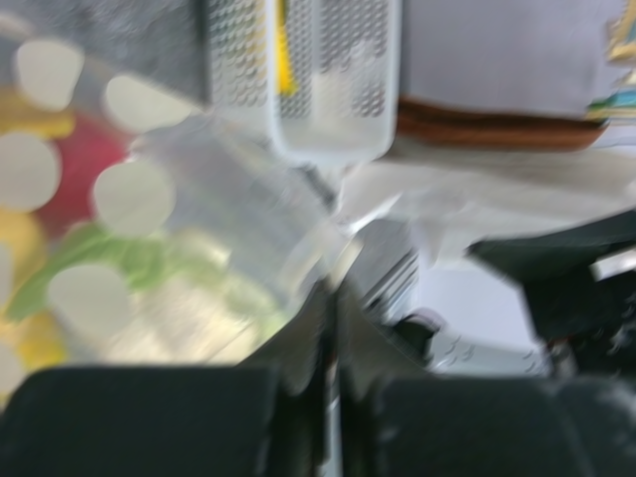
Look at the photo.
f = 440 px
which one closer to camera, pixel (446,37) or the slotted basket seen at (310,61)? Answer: the slotted basket seen at (310,61)
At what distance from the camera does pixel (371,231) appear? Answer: 81.4 cm
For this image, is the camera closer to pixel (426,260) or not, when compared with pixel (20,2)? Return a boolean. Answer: false
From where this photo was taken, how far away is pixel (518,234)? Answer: 54.6 cm
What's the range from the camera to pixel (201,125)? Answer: 19.3 cm
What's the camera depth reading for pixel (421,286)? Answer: 107.2 cm
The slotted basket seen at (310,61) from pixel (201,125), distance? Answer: 40.8 cm
